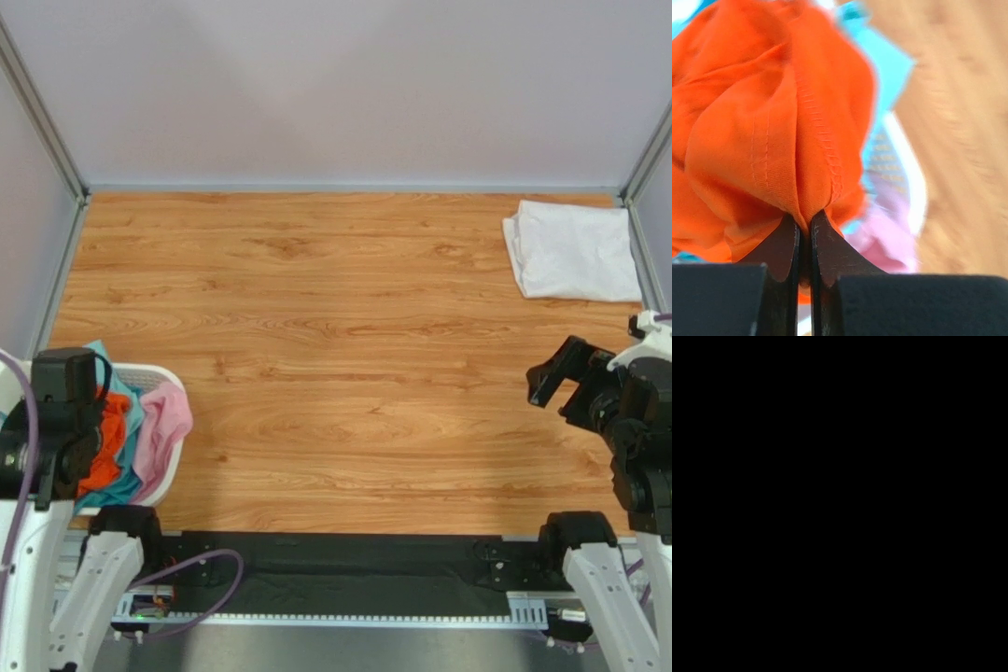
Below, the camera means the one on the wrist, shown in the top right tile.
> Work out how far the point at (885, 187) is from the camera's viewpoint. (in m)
I'd estimate 0.311 metres.
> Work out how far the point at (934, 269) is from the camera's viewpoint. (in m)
I'd estimate 0.411 metres.
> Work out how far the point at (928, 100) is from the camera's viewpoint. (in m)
I'd estimate 0.411 metres.
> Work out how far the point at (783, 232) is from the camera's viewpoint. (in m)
I'd estimate 0.100 metres.
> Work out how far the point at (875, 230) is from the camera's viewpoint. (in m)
I'd estimate 0.264 metres.
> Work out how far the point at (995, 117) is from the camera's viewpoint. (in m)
I'd estimate 0.449 metres.
